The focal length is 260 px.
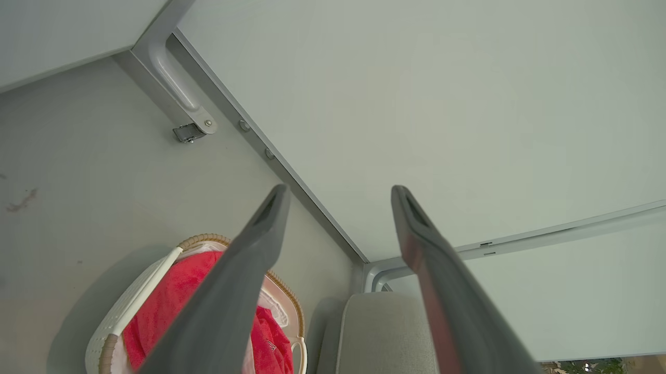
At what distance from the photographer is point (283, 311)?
19.20 inches

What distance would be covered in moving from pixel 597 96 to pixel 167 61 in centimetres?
82.7

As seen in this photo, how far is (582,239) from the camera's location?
0.699m

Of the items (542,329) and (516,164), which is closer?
(516,164)

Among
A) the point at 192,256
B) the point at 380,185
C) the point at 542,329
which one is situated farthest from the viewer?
the point at 542,329

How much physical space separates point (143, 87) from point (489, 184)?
0.834 m

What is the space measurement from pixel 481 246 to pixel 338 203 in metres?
0.477

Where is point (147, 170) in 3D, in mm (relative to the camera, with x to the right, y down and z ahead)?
(-354, -15, 474)

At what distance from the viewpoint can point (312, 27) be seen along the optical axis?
494 millimetres

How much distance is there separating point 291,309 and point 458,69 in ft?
1.866

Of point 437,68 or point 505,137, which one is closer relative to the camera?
point 437,68

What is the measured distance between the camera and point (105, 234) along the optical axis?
0.387 m

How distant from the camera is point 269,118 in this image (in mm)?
640

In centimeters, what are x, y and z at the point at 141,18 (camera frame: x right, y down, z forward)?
(-30.2, -25.1, 38.1)

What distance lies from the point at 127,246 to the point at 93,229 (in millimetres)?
56

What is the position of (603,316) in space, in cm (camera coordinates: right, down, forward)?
(102.3, 52.6, 89.5)

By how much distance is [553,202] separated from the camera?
0.645 metres

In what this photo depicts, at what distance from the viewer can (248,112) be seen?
0.641 m

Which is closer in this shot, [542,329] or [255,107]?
[255,107]

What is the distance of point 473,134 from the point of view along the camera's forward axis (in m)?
0.569

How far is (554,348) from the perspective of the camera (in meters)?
1.104

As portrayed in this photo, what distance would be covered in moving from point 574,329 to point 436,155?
3.494 ft

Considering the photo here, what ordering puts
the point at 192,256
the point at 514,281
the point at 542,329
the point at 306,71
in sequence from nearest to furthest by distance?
the point at 192,256
the point at 306,71
the point at 514,281
the point at 542,329
